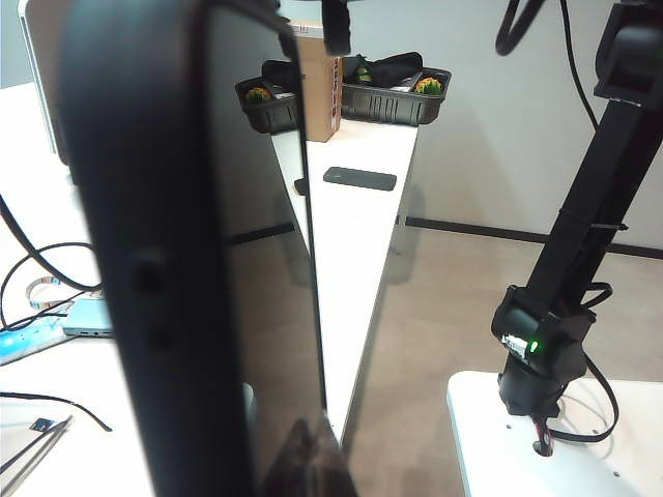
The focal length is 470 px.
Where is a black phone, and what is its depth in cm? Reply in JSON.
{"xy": [359, 178], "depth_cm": 108.5}
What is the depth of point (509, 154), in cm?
211.5
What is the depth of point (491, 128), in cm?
207.1
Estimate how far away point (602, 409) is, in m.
0.541
